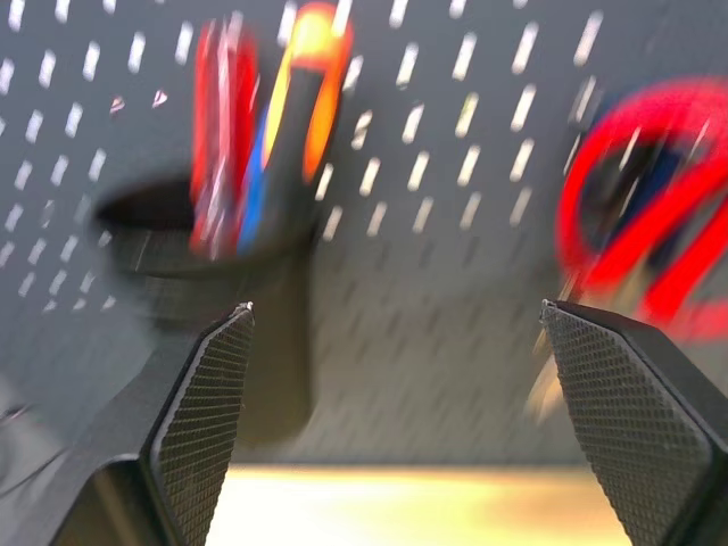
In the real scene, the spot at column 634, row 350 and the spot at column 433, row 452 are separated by 0.297 meters, point to point.
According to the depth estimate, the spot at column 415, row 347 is 0.281 meters from the camera.
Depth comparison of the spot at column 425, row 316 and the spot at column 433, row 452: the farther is the spot at column 433, row 452.
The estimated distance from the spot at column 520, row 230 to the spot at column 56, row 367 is 0.348 meters.
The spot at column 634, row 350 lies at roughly 0.074 meters from the camera.
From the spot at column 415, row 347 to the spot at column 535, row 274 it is 0.087 meters.
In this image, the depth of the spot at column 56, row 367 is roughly 0.341 meters.
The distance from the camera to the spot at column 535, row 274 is 0.233 meters.
